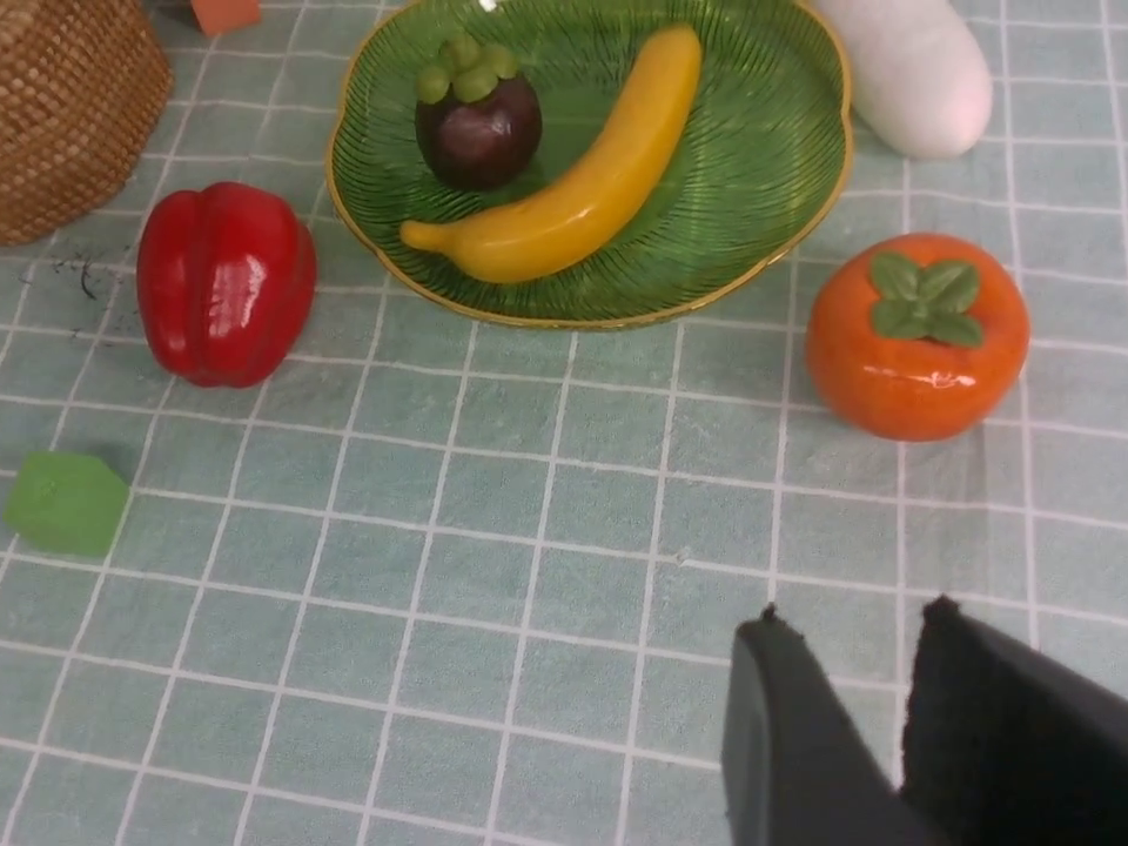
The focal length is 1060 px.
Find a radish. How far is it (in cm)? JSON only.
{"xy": [919, 72], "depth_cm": 48.9}
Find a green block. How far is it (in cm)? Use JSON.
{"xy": [68, 495], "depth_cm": 46.5}
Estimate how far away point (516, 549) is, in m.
0.457
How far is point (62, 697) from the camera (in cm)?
45.6
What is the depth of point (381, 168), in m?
0.551
